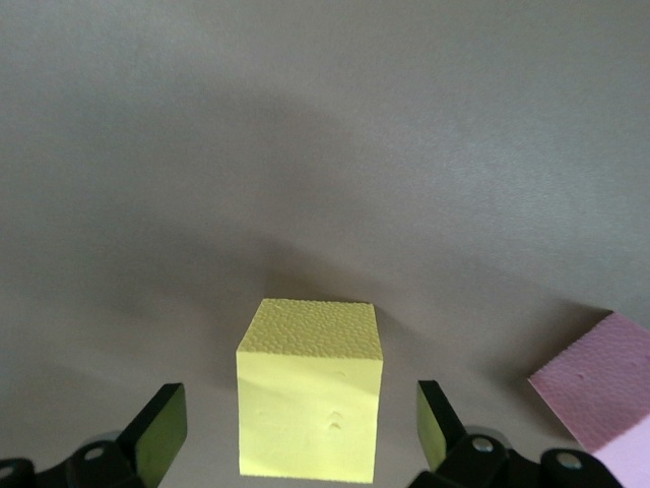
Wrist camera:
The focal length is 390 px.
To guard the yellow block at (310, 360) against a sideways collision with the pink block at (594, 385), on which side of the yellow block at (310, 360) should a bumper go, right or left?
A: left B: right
B
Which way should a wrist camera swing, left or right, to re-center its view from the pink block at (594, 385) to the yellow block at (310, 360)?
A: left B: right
A
